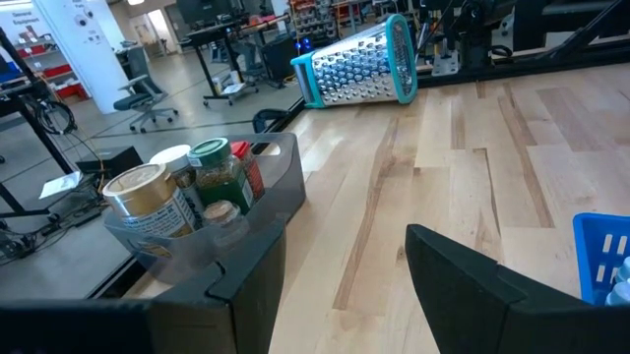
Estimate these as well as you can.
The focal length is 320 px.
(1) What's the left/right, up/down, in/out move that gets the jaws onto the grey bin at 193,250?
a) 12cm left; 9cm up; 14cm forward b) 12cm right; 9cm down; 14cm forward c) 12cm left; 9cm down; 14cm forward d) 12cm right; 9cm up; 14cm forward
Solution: c) 12cm left; 9cm down; 14cm forward
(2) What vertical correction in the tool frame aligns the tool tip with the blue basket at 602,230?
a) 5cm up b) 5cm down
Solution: b) 5cm down
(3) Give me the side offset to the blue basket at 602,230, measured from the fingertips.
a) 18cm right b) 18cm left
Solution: a) 18cm right
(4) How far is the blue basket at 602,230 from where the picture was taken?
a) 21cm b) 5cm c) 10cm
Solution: a) 21cm
